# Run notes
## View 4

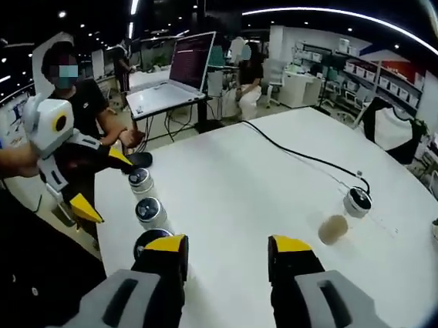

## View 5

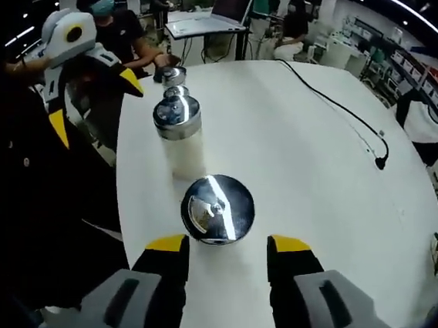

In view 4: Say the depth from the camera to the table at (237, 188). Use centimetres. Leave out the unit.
37.1
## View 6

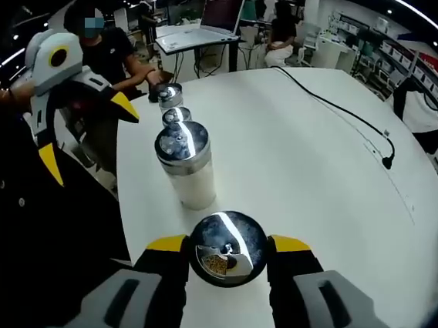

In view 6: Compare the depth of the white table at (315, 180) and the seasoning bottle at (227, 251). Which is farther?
white table
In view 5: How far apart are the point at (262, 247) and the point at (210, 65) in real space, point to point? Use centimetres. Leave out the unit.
53.2
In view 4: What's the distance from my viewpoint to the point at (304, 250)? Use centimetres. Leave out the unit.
7.3
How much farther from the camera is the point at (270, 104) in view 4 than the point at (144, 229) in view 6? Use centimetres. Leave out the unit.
278.5
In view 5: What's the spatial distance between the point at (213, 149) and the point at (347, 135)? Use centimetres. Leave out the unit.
35.4
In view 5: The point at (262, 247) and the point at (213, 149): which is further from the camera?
point at (213, 149)
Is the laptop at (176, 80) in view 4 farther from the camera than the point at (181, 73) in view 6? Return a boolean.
False
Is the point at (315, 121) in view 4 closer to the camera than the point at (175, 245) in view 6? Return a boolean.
False
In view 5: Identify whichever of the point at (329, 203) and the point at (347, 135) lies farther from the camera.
point at (347, 135)
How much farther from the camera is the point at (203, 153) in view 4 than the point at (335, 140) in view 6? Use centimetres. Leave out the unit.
17.2
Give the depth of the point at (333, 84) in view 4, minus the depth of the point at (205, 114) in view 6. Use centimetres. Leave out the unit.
274.0
